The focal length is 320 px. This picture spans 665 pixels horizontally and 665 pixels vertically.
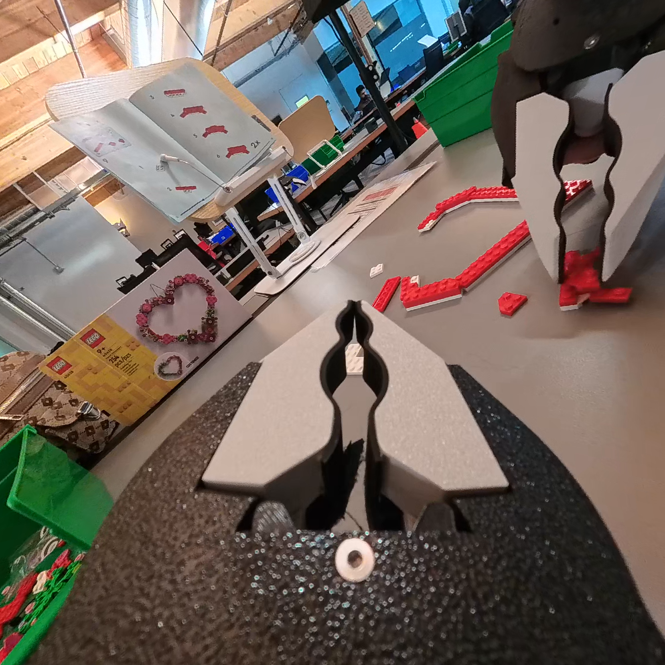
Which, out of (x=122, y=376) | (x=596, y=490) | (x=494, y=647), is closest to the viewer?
(x=494, y=647)

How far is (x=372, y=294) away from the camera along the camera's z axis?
0.34 m

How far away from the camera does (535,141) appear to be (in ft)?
0.56

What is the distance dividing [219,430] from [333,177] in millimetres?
2104

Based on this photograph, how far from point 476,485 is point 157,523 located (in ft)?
0.20

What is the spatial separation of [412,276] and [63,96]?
49.7cm

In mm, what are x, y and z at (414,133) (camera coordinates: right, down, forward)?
(657, -1570, 2523)

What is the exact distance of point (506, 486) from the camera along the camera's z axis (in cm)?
6.2

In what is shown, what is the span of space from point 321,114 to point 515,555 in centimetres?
231.3

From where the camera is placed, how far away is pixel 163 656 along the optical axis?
0.137 feet

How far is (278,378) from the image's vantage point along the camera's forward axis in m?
0.09

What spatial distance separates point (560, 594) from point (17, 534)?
0.53 metres

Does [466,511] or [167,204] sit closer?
[466,511]

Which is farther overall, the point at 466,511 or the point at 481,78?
the point at 481,78

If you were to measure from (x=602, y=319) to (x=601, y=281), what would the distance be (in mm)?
20

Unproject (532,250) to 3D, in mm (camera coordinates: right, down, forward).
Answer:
(149, -61, 231)

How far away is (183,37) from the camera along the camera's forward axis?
4.03 meters

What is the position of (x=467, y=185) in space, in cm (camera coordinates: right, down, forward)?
(17.1, -18.5, 40.0)

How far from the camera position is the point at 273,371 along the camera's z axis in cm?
9.4

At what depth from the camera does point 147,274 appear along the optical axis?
265.6cm

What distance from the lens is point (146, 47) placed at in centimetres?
370.3

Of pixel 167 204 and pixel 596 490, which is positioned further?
pixel 167 204

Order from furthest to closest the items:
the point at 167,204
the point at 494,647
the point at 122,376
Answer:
the point at 122,376
the point at 167,204
the point at 494,647
